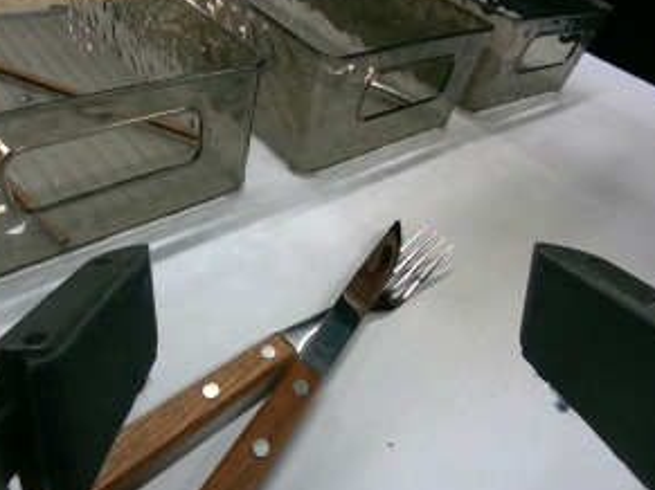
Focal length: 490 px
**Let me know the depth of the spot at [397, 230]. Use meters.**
The depth is 0.260 m.

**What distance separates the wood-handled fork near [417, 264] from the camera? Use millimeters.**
I'd estimate 261 mm.

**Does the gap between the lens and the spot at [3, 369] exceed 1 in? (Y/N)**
Y

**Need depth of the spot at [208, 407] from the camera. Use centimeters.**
About 17.0 cm.

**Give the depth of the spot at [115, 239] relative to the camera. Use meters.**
The spot at [115, 239] sits about 0.227 m away.

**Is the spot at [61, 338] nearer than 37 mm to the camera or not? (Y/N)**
N

